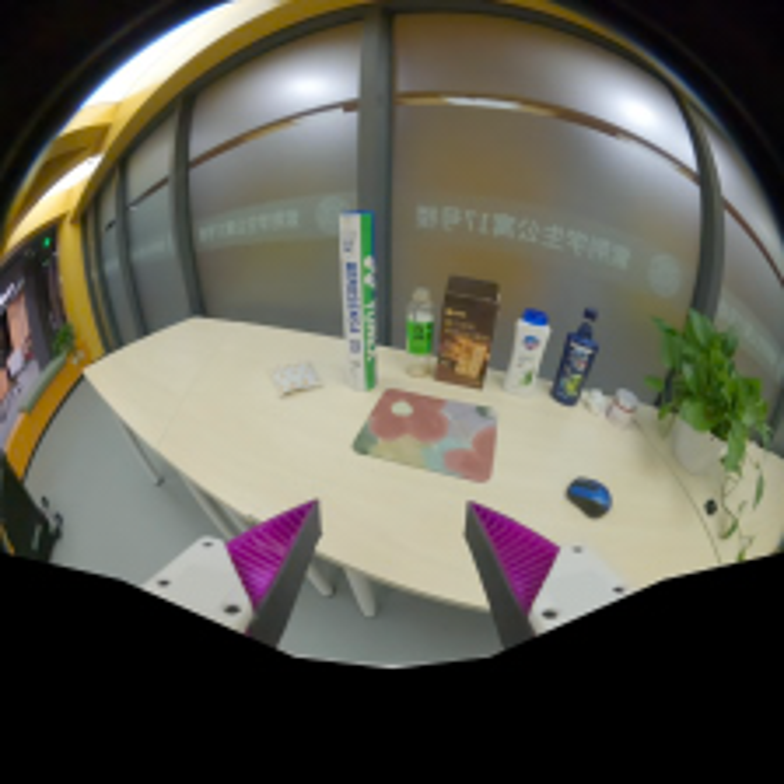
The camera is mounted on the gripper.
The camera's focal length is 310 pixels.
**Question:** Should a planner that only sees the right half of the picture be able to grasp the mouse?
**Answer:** yes

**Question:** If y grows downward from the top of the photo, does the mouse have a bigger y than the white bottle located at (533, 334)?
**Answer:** yes

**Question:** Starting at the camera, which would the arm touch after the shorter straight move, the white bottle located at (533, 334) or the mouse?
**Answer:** the mouse

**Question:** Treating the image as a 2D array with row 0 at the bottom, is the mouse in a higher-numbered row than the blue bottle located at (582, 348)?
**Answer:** no

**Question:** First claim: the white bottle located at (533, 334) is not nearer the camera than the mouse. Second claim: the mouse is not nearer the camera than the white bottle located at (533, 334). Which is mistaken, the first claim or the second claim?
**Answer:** the second claim

